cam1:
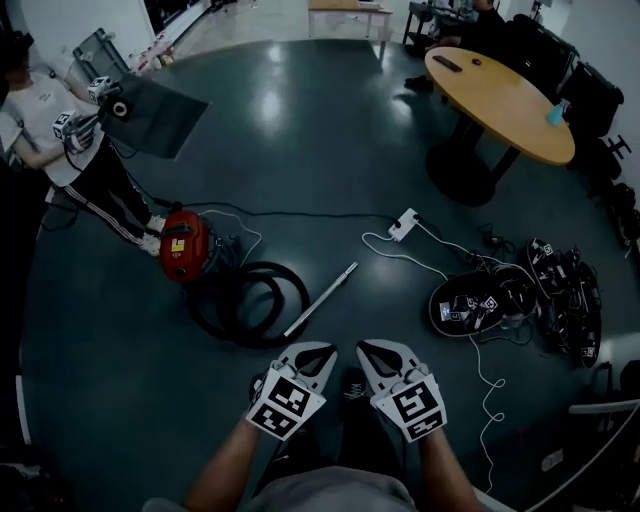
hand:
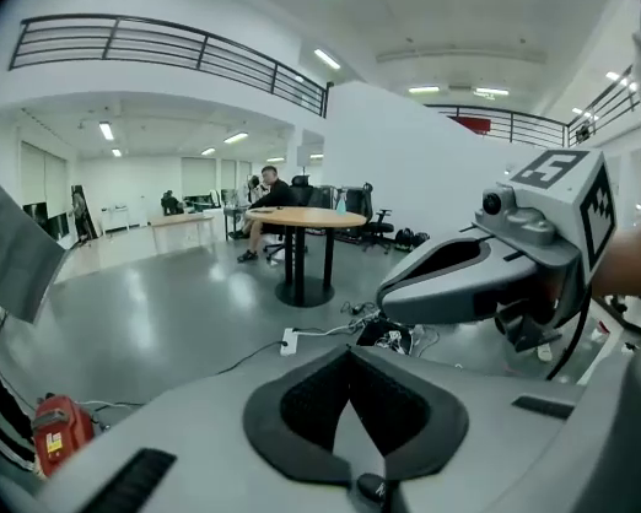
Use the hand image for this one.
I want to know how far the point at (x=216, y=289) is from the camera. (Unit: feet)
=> 5.8 feet
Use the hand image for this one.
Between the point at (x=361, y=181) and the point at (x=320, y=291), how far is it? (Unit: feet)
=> 9.5 feet
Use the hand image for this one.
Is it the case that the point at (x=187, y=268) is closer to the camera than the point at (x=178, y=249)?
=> yep
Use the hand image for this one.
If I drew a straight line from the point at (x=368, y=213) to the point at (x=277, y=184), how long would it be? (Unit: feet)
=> 5.5 feet
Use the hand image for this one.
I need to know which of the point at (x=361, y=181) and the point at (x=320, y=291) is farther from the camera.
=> the point at (x=361, y=181)
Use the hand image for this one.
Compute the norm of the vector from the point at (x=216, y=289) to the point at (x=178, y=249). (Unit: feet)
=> 6.0 feet
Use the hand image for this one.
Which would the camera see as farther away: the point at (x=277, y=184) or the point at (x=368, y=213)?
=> the point at (x=368, y=213)
